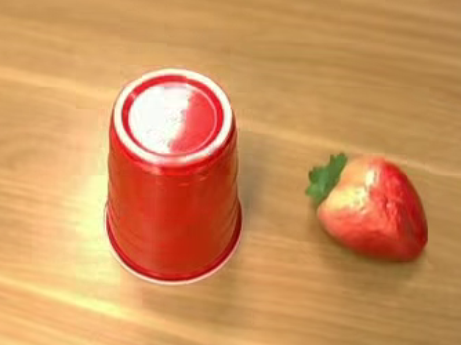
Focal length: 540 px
The strawberry is approximately 65 millimeters in width.
The strawberry at pixel (367, 203) and the cup at pixel (171, 206) are 124 millimeters apart.
The cup is roughly 69 millimeters across.
